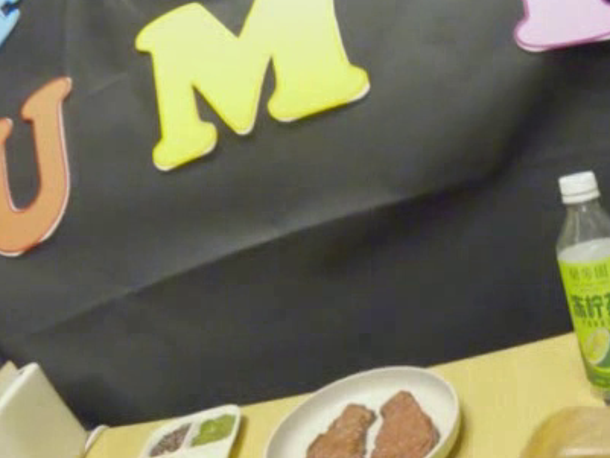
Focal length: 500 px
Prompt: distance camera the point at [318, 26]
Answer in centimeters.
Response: 65.7 centimeters

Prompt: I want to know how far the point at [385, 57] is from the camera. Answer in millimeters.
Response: 631 millimeters

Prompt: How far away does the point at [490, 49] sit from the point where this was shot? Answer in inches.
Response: 22.8 inches

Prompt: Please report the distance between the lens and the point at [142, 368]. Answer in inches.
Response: 31.7 inches

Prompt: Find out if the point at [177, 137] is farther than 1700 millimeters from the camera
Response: no

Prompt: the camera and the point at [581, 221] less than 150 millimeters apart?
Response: no

